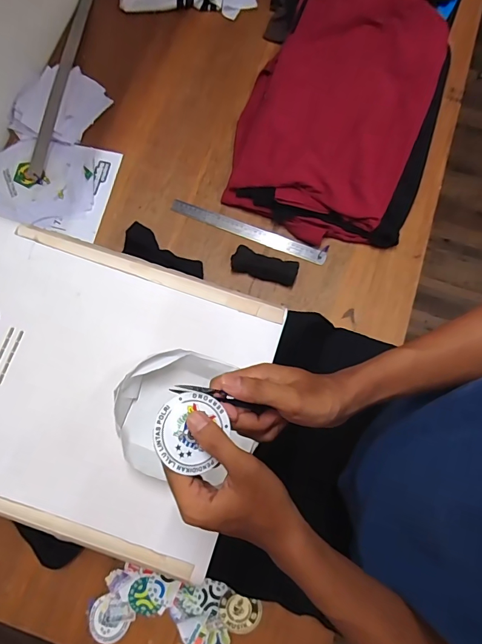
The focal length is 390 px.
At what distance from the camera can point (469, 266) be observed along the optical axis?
66.42 inches

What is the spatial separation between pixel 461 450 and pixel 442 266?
1.519 metres

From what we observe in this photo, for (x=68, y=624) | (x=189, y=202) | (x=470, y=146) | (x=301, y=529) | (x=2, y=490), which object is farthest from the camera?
(x=470, y=146)

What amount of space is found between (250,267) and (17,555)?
2.166ft

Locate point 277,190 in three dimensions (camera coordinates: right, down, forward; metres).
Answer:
(0.068, -0.248, 0.770)

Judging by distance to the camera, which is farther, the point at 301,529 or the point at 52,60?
the point at 52,60

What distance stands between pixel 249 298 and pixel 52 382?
1.024ft

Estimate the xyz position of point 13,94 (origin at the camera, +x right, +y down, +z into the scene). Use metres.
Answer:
(-0.480, -0.476, 0.844)

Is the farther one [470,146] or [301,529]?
[470,146]

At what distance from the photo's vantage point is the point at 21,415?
0.534m

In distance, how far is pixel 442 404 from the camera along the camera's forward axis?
1.271 feet

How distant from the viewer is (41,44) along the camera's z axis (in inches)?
36.56

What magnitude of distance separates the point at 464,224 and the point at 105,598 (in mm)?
1831

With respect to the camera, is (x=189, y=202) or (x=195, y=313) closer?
(x=195, y=313)

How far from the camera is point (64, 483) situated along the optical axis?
50.9 centimetres

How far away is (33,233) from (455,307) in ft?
5.092

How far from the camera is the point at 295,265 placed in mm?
765

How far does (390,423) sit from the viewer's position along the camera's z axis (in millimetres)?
466

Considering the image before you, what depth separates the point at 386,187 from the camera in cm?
80.2

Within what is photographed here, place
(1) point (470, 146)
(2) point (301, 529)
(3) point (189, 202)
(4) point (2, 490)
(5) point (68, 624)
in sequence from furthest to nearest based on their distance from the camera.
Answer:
(1) point (470, 146)
(3) point (189, 202)
(5) point (68, 624)
(4) point (2, 490)
(2) point (301, 529)

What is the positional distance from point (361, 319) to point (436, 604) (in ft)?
1.731

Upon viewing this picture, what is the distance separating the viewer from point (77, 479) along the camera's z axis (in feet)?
1.680

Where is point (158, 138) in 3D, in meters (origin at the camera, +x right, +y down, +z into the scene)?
(-0.177, -0.389, 0.862)
